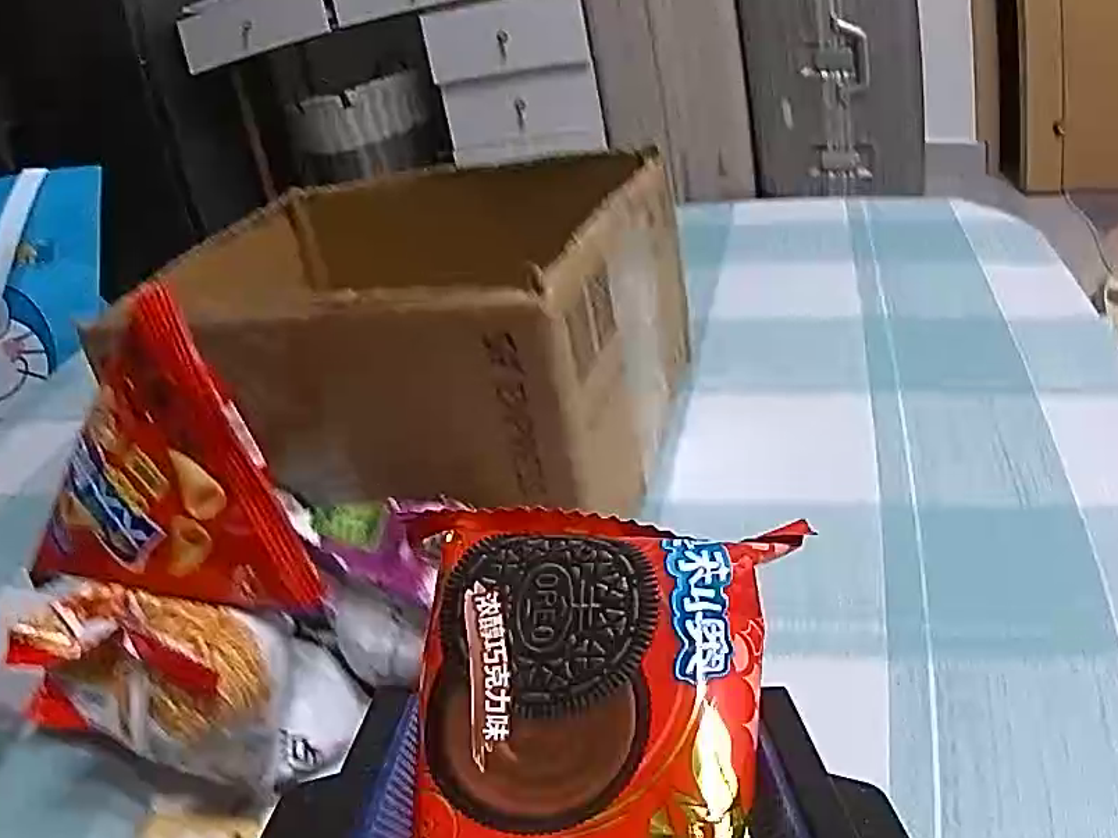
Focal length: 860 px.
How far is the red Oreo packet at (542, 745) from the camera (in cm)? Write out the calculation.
Actual size ≈ 4.5 cm
Endpoints: (420, 738), (755, 758)
Size in the image = √((755 - 420)² + (758 - 738)²) = 336 px
Depth = focal length × actual size / size in the image = 860 × 4.5 / 336 = 11.5 cm
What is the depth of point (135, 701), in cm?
18.8
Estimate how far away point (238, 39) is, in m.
1.648
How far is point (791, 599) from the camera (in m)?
0.261
